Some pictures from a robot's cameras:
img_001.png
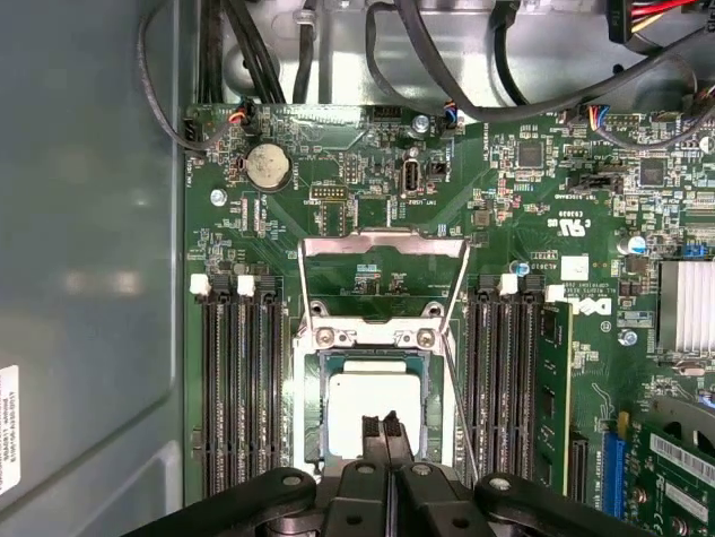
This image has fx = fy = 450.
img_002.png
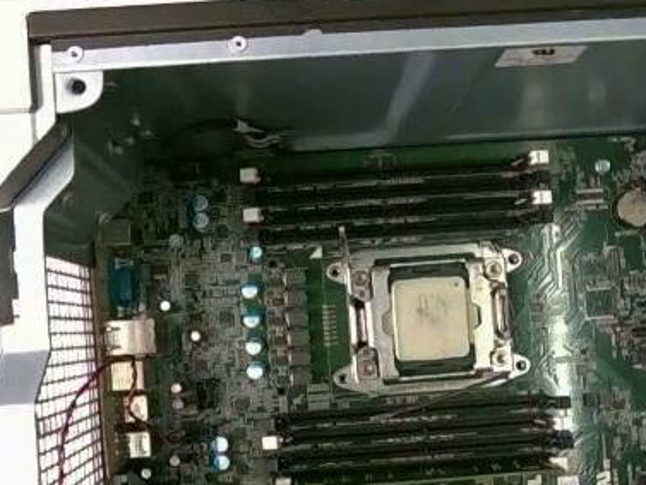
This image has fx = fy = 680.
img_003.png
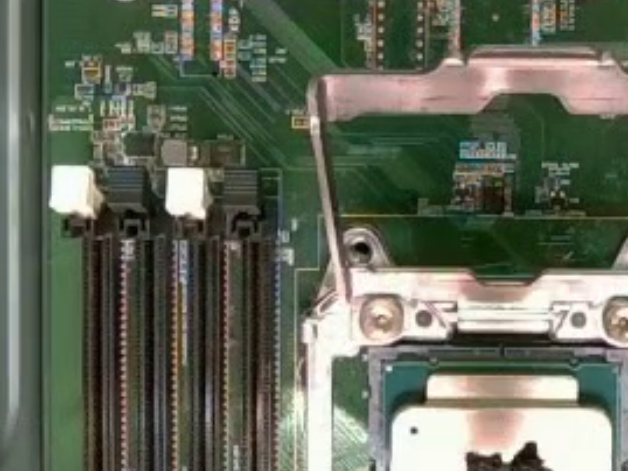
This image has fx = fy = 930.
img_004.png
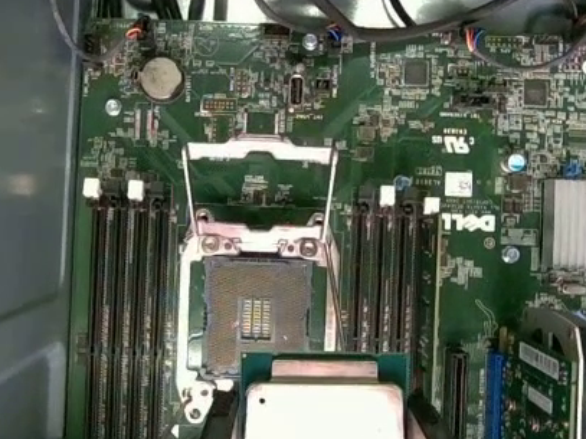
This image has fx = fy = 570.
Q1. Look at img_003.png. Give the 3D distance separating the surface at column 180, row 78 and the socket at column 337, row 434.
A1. 7.6 cm.

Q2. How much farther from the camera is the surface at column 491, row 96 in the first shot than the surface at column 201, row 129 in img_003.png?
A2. 3.9 cm.

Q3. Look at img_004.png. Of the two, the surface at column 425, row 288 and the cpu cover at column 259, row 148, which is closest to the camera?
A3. The cpu cover at column 259, row 148.

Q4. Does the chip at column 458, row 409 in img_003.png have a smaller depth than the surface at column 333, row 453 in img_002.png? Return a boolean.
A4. True

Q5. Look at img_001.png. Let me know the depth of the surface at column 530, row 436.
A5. 20.9 cm.

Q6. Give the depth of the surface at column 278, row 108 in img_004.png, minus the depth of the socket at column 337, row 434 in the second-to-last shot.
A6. 9.0 cm.

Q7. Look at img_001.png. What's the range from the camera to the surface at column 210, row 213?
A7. 21.0 cm.

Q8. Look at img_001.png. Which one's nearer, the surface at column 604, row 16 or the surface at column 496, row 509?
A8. The surface at column 496, row 509.

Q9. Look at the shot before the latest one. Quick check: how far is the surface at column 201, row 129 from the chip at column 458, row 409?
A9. 7.3 cm.

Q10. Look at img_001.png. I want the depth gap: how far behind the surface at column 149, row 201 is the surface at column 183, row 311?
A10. 2.9 cm.

